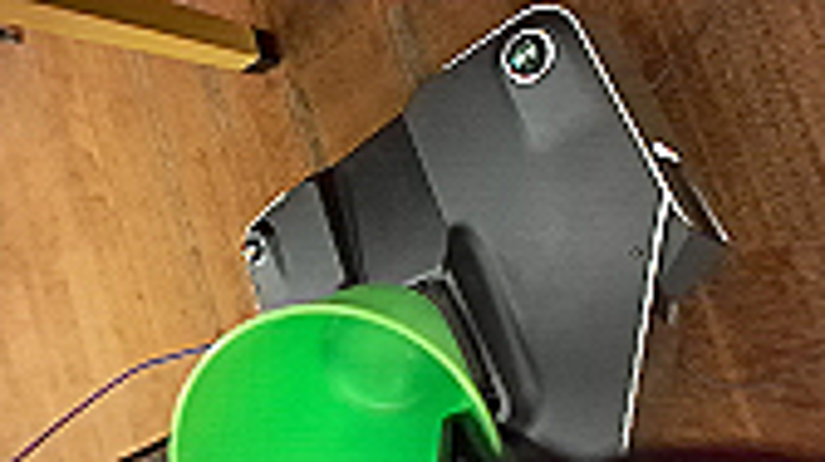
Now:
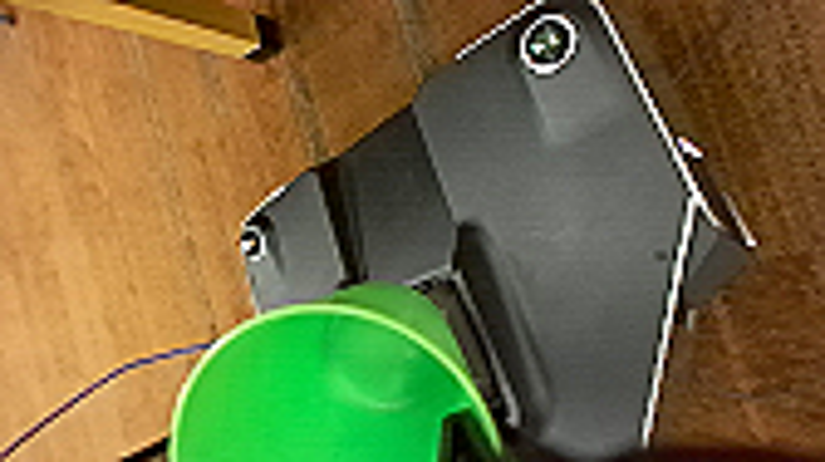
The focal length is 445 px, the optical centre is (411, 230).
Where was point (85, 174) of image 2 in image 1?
[92, 185]
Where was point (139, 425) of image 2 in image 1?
[150, 430]
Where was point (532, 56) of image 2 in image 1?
[513, 67]
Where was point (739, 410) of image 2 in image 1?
[728, 400]
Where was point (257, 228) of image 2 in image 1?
[259, 234]
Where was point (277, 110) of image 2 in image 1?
[277, 120]
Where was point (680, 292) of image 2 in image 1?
[655, 287]
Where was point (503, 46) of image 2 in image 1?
[486, 59]
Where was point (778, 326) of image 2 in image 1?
[762, 317]
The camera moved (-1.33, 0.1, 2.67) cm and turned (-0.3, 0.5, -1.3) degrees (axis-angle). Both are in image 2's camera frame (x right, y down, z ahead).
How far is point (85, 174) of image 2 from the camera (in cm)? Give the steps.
Same point in image 1: (92, 185)
Lens distortion: small
Without the rotation = (92, 185) rotated by (0.3, -0.5, 1.3) degrees = (87, 175)
Disparity in x = 87 - 85 = 2 px, too small to triangulate
Depth ~ 166.6 cm
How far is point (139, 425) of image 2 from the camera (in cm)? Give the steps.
Same point in image 1: (150, 430)
Lens distortion: small
Without the rotation = (150, 430) rotated by (0.3, -0.5, 1.3) degrees = (141, 422)
Disparity in y = 422 - 425 = -3 px, too small to triangulate
Depth ~ 165.7 cm
